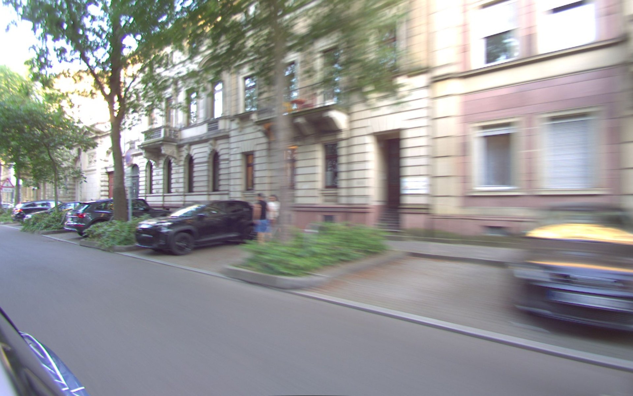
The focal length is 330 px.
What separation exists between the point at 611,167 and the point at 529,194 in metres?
1.76

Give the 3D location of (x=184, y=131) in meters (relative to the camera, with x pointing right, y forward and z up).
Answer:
(-7.72, 20.04, 3.85)

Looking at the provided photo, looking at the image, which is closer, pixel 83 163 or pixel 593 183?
pixel 593 183

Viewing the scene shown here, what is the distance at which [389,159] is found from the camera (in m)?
12.7

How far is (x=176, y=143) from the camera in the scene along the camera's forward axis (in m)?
20.3

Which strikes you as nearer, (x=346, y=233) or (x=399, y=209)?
(x=346, y=233)

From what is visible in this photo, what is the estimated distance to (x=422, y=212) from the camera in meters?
10.6

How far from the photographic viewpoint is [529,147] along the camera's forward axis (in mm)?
8958

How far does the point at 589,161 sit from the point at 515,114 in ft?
6.92

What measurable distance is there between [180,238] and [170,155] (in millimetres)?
12181

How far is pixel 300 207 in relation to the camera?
14.0 metres

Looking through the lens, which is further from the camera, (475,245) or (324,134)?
(324,134)

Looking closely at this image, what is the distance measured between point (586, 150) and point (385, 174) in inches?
236

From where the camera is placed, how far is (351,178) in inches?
492

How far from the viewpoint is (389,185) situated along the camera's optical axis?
12.7 meters

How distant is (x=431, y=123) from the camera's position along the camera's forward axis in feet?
35.0

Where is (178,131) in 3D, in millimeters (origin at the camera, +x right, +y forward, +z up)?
(-8266, 20451, 3951)

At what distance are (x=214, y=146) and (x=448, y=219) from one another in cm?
1287

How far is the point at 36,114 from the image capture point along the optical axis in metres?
16.2

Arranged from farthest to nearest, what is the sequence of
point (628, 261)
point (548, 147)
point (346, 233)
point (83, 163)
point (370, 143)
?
point (83, 163) → point (370, 143) → point (548, 147) → point (346, 233) → point (628, 261)

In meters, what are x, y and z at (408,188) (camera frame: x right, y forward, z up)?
(3.23, 10.99, 0.27)

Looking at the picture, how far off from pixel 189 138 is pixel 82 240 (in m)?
9.02

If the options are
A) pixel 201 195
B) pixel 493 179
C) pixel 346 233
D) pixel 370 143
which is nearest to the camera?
pixel 346 233
